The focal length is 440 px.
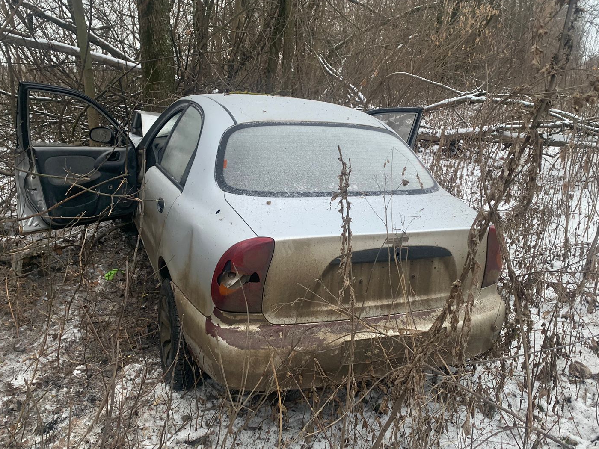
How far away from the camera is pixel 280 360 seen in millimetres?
1962

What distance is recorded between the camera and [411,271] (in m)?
2.19

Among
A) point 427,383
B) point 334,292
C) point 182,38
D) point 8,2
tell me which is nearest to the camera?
point 334,292

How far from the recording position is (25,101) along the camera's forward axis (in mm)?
3349

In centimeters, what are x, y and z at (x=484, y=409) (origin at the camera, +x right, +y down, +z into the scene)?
(105, 105, 246)

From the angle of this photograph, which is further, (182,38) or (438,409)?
(182,38)

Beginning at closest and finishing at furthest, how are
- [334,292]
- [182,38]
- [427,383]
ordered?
[334,292], [427,383], [182,38]

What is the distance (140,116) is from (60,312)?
2.17 metres

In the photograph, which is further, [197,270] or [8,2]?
[8,2]

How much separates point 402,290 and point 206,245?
99 centimetres

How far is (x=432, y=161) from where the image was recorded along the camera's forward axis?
5.64 metres

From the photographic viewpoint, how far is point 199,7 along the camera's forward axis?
7.44 metres

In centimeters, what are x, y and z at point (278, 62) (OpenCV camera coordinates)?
(-36, -282, 777)

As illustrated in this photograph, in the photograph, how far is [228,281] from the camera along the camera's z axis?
2.01 meters

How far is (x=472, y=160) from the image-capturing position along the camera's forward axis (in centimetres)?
546

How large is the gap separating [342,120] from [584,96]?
1709mm

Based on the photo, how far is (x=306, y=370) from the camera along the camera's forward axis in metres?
2.01

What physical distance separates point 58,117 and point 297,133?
487 cm

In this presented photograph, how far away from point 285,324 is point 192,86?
6.13m

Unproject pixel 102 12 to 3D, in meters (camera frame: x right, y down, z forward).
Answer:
(-3.26, -3.50, 7.45)

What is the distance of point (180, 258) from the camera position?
95.0 inches

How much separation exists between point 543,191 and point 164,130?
398cm

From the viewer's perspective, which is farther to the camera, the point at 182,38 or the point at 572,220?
the point at 182,38
